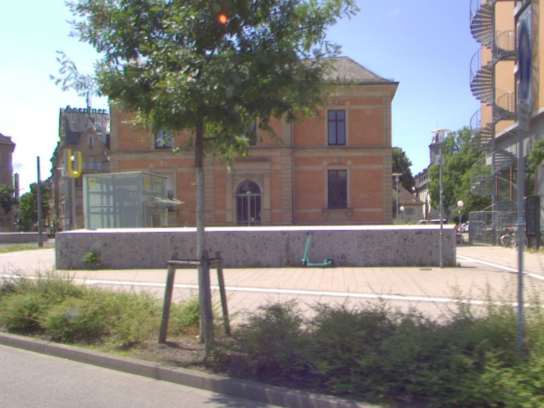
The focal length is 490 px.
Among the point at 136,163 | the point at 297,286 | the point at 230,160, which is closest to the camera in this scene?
the point at 230,160

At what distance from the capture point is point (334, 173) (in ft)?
115

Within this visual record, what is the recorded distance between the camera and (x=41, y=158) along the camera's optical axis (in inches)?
1737

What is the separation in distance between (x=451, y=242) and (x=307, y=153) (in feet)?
66.9

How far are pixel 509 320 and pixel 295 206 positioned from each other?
30591mm

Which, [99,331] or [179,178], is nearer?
[99,331]

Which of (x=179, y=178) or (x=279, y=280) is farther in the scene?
(x=179, y=178)

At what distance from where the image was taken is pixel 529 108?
3.82 m

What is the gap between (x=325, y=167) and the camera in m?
34.7

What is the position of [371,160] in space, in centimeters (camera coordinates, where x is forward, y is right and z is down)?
(3432, 700, -291)

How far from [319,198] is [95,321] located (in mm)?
28262

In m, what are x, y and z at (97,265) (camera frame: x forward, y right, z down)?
(18.62, -6.31, 2.19)

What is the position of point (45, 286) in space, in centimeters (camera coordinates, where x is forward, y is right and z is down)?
(816, -356, 127)

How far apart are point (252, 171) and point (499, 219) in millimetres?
16370

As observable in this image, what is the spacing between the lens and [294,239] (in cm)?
1673

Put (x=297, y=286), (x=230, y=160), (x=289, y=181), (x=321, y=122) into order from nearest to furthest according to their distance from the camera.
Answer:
(x=321, y=122) < (x=230, y=160) < (x=297, y=286) < (x=289, y=181)

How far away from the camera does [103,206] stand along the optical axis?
2736cm

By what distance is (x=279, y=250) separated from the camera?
16864 mm

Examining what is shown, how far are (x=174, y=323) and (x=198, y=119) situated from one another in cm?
301

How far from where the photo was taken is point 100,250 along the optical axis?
18.7m

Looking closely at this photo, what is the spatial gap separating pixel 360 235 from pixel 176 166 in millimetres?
22548

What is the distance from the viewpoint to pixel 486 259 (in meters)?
19.8
